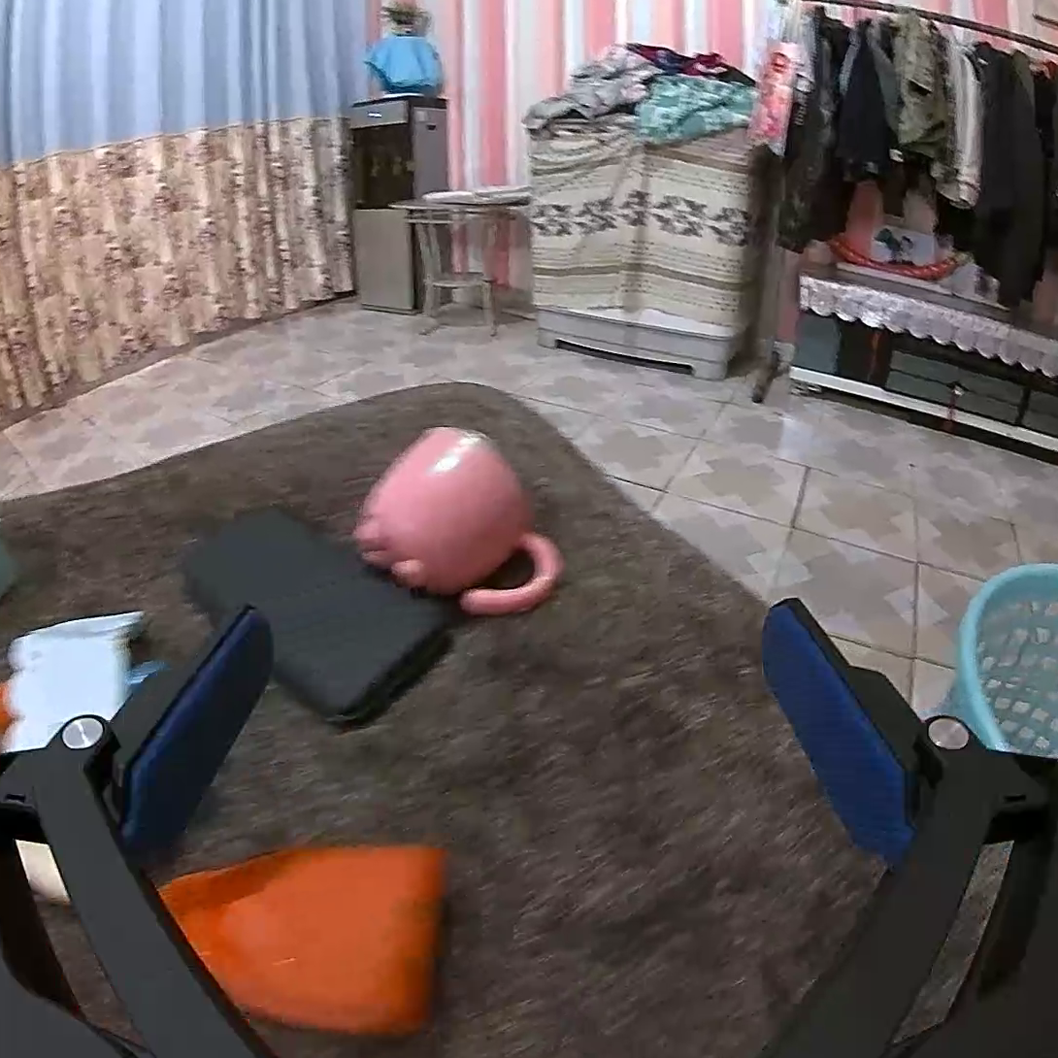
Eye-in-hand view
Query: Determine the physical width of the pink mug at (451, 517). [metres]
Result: About 0.101 m.
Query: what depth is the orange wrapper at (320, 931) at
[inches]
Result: About 5.2 in.
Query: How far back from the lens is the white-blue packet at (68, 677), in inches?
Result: About 7.1 in.
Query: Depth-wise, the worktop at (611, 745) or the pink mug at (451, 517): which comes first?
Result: The worktop.
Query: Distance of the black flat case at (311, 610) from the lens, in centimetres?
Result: About 27.6 cm.
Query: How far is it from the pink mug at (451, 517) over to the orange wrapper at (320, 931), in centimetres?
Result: About 19.5 cm.
